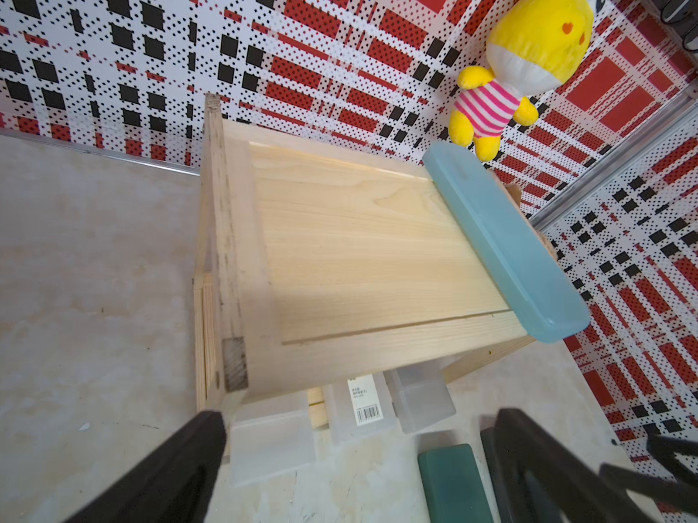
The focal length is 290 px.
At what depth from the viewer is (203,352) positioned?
310mm

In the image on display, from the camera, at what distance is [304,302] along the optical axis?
0.161 metres

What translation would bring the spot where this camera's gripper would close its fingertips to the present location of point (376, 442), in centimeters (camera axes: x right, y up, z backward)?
(3.1, -15.5, -26.1)

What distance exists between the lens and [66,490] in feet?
0.774

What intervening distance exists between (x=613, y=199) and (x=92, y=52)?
957mm

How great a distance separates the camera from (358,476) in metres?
0.328

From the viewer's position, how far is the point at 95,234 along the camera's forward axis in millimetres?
347

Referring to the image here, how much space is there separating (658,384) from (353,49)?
0.796 m

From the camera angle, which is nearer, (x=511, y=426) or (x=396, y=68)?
(x=511, y=426)

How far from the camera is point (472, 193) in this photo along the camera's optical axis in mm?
289

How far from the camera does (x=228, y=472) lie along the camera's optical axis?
11.07 inches

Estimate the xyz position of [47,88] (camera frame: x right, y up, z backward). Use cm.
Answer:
(-37.2, 20.1, -37.3)

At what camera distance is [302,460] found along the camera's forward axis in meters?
0.271

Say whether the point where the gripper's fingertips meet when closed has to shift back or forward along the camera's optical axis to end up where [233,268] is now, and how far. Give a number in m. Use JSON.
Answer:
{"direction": "forward", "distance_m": 0.054}

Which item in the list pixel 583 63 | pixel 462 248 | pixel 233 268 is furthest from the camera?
pixel 583 63

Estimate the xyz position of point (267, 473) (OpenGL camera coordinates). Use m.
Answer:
(-0.069, -0.170, -0.255)

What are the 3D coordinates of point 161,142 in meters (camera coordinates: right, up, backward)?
(-0.284, 0.170, -0.454)

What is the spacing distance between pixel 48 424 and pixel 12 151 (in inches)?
12.16

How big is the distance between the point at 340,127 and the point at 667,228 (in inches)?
26.34

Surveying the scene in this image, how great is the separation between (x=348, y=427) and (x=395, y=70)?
44.7 cm

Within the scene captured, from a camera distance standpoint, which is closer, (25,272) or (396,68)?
(25,272)

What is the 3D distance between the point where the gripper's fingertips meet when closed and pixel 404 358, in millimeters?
76

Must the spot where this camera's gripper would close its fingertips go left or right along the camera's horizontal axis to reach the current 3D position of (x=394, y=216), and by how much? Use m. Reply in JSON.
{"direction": "right", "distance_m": 0.035}

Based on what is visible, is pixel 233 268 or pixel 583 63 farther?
pixel 583 63

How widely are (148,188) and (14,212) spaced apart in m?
0.126

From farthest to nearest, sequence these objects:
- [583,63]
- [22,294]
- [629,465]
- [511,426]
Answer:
[629,465] > [583,63] > [22,294] > [511,426]

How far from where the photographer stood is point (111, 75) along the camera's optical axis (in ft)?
1.230
